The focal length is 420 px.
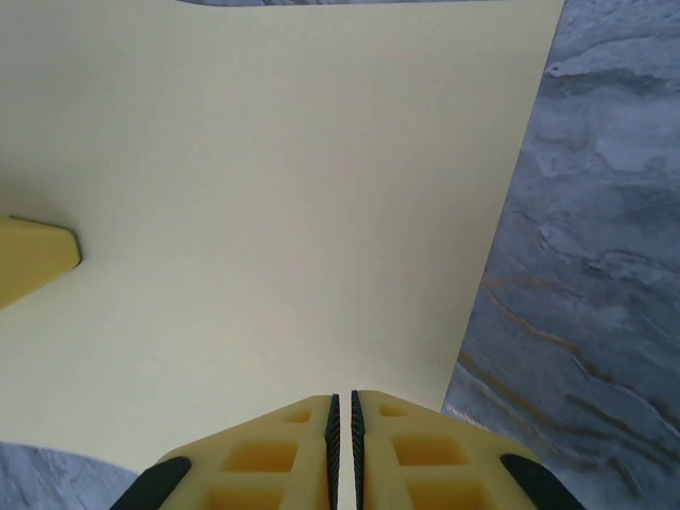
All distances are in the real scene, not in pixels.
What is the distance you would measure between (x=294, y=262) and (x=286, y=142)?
39 mm

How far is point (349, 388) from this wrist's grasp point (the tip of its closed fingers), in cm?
3.3

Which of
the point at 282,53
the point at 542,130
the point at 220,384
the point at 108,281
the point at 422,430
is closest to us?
the point at 422,430

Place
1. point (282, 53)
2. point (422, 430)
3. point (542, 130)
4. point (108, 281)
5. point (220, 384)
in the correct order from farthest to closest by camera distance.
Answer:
point (108, 281)
point (220, 384)
point (282, 53)
point (542, 130)
point (422, 430)

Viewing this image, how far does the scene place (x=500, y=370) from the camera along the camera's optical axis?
0.101m

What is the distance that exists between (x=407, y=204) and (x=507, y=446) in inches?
2.57

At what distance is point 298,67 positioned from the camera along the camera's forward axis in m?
0.131

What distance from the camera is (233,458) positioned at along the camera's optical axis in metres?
0.067

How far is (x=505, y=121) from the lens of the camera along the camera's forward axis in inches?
3.86

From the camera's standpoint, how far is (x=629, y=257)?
0.086m

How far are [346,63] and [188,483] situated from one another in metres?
0.111

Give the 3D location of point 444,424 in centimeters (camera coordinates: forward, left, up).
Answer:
(7.3, -1.8, -3.0)

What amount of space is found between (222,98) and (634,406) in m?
0.151

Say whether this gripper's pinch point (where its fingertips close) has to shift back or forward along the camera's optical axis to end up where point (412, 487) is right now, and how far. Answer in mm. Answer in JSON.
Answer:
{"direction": "back", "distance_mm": 37}

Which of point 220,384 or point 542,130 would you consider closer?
point 542,130

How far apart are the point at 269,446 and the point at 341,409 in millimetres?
61

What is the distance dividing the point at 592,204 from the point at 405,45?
6.3 centimetres

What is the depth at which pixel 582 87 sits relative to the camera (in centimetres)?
8.9

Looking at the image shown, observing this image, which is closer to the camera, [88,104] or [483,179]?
[483,179]

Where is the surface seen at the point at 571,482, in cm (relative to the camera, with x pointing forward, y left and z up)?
(9.3, -5.2, -5.2)

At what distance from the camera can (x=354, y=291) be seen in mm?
123

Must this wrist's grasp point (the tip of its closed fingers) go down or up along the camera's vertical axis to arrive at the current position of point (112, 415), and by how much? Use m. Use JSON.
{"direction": "down", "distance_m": 0.043}

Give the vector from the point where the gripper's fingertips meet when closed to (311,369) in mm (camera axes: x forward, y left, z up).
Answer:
(40, 11, -1)

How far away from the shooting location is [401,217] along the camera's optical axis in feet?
0.373

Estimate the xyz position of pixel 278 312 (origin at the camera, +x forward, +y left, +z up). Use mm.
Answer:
(139, 21, -19)

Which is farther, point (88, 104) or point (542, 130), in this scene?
point (88, 104)

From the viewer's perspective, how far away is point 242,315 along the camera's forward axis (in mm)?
149
